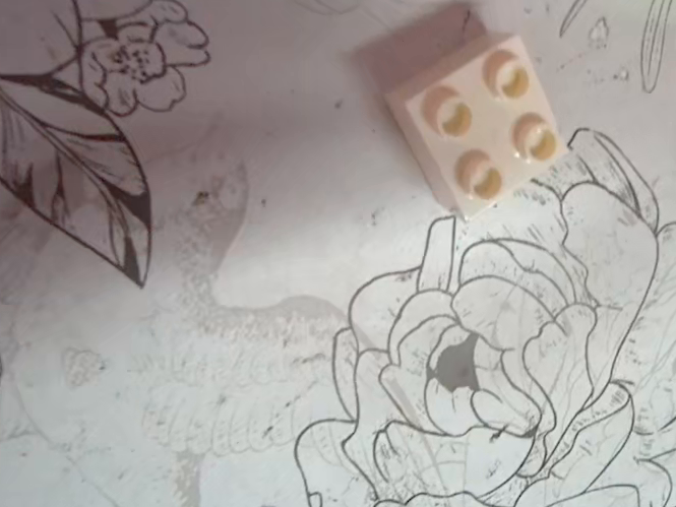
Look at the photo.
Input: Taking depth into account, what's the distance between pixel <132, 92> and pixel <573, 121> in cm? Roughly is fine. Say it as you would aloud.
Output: eleven centimetres
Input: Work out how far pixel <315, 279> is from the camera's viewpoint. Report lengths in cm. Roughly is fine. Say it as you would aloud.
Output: eighteen centimetres
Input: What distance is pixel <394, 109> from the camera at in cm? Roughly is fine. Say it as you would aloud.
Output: seventeen centimetres
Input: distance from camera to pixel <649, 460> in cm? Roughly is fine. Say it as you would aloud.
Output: twenty-two centimetres
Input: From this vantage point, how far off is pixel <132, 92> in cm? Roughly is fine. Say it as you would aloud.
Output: sixteen centimetres
